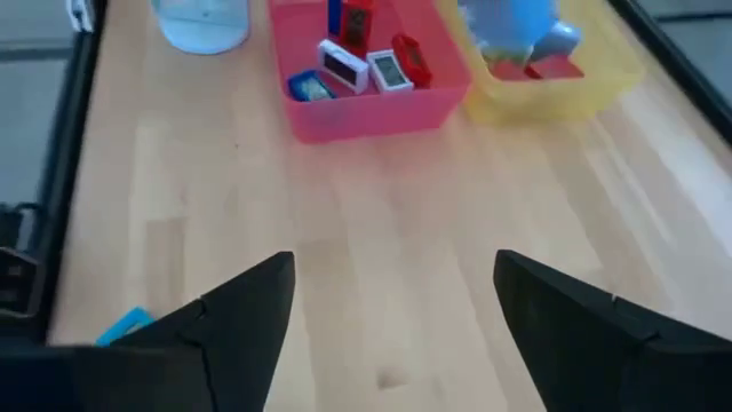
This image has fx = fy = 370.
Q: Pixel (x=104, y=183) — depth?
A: 33.9 centimeters
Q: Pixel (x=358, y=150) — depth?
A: 38.6 centimeters
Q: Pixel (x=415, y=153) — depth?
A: 39.2 centimeters
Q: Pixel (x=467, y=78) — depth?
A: 36.7 centimeters
